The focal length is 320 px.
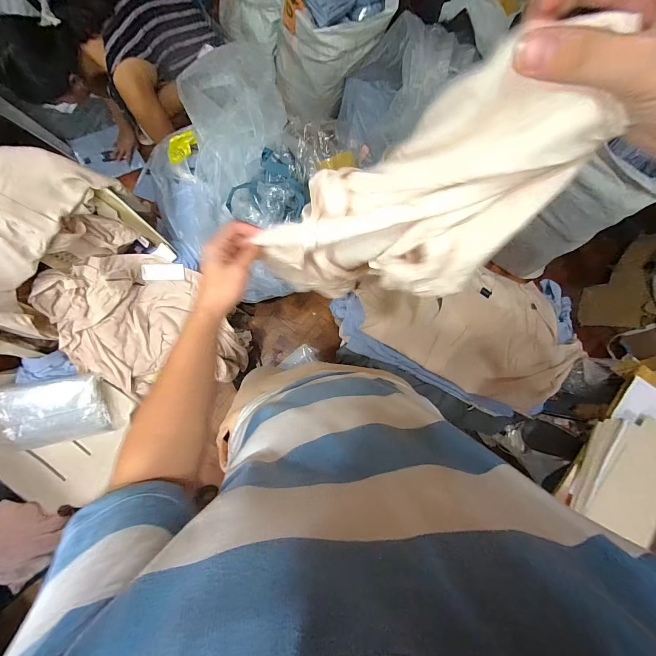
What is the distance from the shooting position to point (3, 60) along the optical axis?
2.547 feet

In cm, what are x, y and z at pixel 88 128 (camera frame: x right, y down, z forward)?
(-98.5, -82.2, 129.5)

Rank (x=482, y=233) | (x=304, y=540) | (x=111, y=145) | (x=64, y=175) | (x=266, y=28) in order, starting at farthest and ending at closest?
(x=111, y=145)
(x=266, y=28)
(x=64, y=175)
(x=482, y=233)
(x=304, y=540)

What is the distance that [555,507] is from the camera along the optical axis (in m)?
0.225

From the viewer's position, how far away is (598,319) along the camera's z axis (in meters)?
1.467

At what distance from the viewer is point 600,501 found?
21.65 inches

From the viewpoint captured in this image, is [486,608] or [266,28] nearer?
[486,608]

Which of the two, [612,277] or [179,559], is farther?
[612,277]

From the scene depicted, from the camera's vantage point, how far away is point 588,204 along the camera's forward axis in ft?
3.189

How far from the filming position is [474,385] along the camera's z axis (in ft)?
2.682

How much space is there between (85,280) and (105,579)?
834mm

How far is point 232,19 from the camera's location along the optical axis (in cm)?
120.9

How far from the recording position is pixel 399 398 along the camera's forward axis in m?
0.387

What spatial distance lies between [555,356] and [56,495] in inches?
53.77

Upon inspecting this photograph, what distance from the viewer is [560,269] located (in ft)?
4.996

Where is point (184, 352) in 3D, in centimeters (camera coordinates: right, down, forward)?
(-17.8, 3.1, 39.1)

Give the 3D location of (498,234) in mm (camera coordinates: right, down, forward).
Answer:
(144, -79, 265)

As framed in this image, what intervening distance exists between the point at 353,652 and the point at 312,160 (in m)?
0.831

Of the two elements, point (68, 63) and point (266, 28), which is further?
point (266, 28)

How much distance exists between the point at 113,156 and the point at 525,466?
2.114m

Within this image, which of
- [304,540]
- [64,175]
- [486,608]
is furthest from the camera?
[64,175]

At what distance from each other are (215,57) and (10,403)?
1.044m

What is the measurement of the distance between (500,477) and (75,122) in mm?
1786
